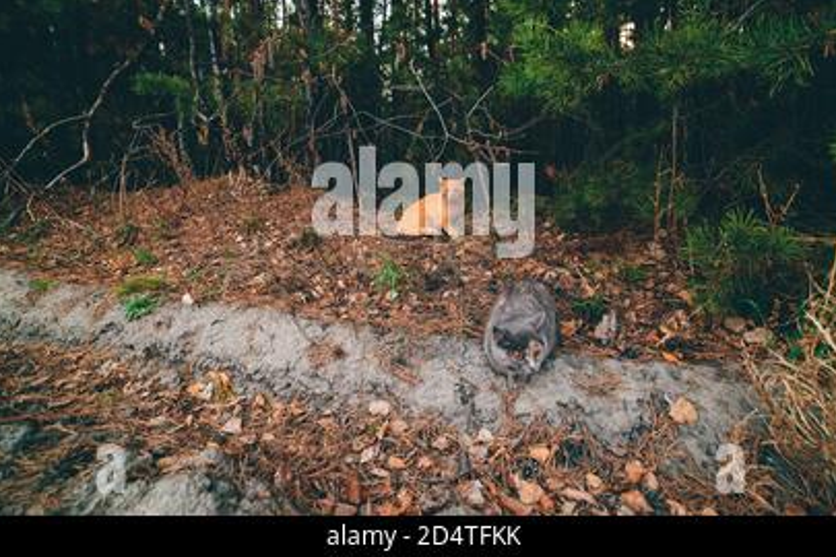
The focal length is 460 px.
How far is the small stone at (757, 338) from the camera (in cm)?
223.8
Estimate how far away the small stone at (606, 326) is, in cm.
245.9
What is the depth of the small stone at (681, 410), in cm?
198.4
